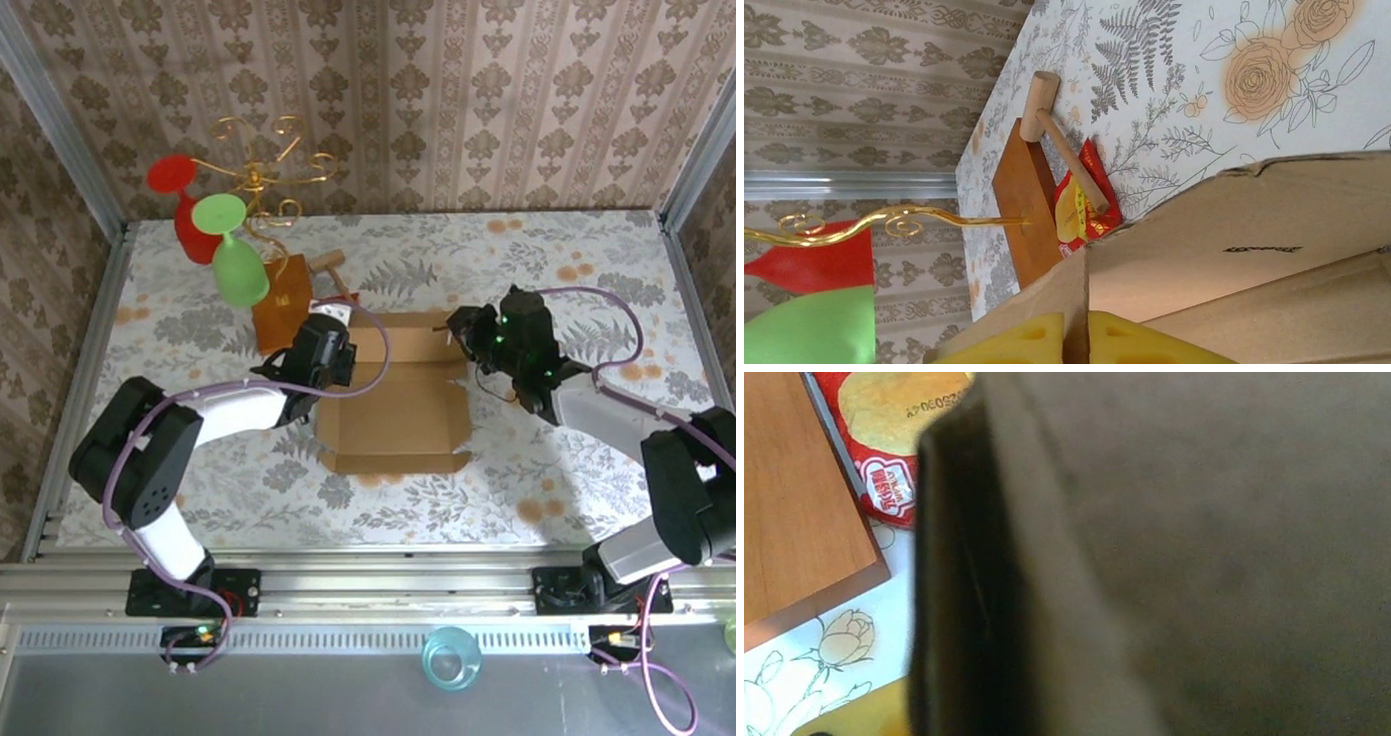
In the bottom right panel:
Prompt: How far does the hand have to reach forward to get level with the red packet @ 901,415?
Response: 9.6 centimetres

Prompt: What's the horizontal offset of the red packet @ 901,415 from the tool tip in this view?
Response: left: 3.5 centimetres

